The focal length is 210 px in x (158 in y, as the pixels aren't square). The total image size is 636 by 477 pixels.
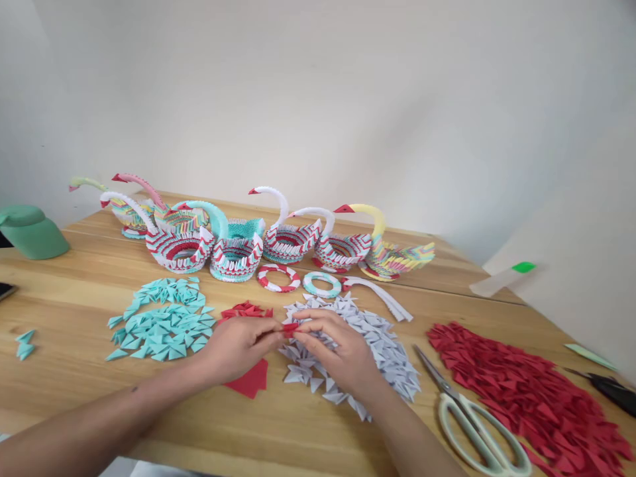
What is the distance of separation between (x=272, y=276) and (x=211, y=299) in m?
0.147

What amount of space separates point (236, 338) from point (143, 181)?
45.1 centimetres

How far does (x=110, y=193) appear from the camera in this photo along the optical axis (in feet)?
0.908

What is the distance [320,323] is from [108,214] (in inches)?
27.04

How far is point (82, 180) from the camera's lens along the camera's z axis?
13.75 inches

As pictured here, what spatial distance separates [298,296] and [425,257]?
327 millimetres

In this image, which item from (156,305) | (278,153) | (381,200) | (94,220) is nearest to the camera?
(156,305)

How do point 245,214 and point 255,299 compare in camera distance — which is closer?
point 255,299

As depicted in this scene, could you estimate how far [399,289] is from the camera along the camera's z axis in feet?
2.075

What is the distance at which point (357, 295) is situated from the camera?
1.720 ft

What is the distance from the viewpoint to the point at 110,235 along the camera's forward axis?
402 millimetres

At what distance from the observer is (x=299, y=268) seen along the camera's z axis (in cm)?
56.1

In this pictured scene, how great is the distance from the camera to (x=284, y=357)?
0.320 metres

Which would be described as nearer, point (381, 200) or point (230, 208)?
point (230, 208)

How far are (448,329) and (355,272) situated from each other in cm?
21.3

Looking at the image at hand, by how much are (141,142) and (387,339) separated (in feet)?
3.095

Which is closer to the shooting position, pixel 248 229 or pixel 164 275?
pixel 164 275

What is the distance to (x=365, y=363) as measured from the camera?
0.860 ft

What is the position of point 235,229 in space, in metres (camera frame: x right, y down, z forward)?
(-0.219, -0.033, 0.528)

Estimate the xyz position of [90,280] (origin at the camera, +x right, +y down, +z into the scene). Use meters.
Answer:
(-0.418, 0.107, 0.283)

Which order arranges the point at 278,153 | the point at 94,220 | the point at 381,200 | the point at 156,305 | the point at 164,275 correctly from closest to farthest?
the point at 156,305
the point at 164,275
the point at 94,220
the point at 278,153
the point at 381,200

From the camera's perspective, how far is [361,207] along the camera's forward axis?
521 mm

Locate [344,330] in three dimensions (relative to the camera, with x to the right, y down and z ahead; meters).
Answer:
(0.028, 0.148, 0.276)
